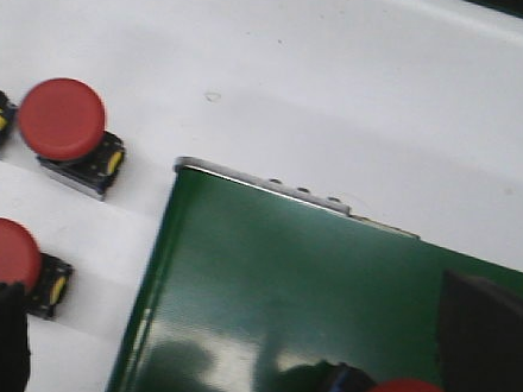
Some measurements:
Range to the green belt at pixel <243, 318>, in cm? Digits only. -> 24.4
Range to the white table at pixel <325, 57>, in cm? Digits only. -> 35.8
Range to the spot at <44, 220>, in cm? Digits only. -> 30.9
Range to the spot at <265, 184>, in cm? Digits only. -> 25.8
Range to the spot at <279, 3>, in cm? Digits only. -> 36.4
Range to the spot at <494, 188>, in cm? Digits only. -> 34.8
